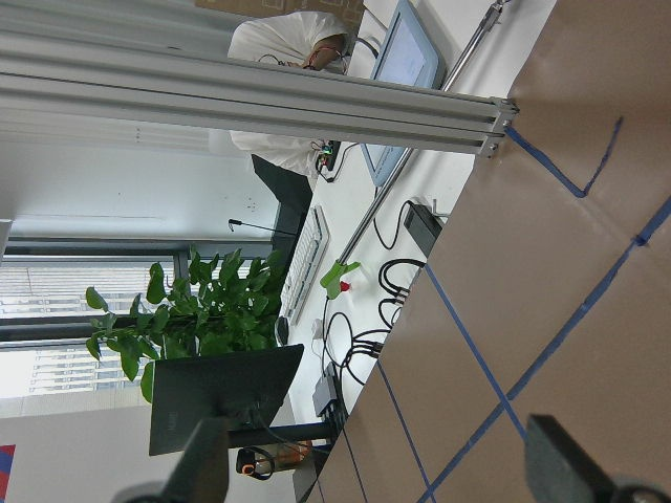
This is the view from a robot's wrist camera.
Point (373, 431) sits 90.3 cm from the camera.
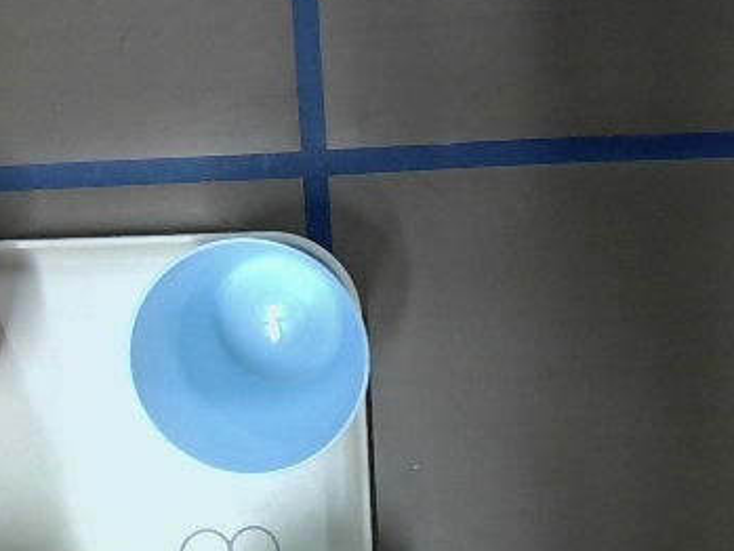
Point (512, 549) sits 40.2 cm from the camera.
